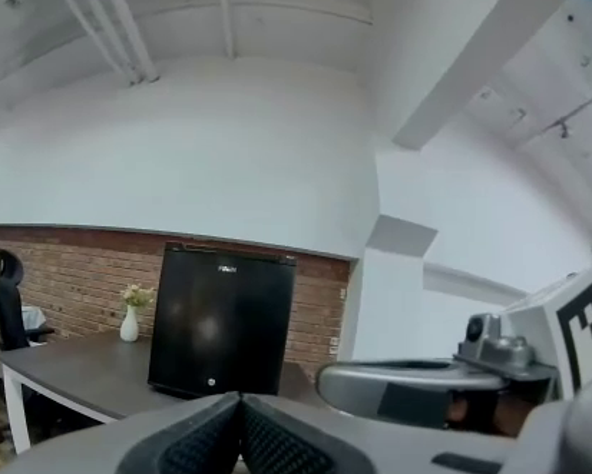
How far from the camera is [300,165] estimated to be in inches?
57.30

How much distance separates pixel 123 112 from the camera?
1.361 m

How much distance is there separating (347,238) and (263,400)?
4.398 ft

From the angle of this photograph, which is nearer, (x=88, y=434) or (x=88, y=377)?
(x=88, y=434)

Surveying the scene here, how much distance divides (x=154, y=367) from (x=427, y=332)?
62.82 inches

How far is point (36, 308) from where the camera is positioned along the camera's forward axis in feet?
2.663

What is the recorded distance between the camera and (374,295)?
4.114ft

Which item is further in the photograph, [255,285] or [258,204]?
[258,204]

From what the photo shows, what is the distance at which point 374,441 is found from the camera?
50mm

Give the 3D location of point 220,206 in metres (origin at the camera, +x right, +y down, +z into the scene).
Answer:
(-0.450, -0.195, 1.277)

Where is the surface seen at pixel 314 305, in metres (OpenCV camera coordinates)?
(0.130, 0.434, 1.364)

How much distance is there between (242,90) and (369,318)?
1830 millimetres

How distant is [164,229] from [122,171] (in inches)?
23.49

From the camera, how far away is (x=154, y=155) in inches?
51.03

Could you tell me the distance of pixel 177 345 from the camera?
51.3 cm

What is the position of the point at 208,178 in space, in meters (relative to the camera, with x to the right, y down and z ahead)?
(-0.535, -0.393, 1.316)

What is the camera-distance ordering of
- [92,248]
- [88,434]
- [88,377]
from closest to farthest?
[88,434] < [88,377] < [92,248]

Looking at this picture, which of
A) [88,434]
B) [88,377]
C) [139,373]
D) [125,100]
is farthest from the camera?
[125,100]

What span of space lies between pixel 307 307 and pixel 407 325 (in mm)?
640

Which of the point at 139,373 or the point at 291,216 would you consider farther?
the point at 291,216

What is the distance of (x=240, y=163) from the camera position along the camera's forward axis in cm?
138.2

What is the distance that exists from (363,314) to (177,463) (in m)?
1.300

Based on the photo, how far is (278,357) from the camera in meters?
0.580
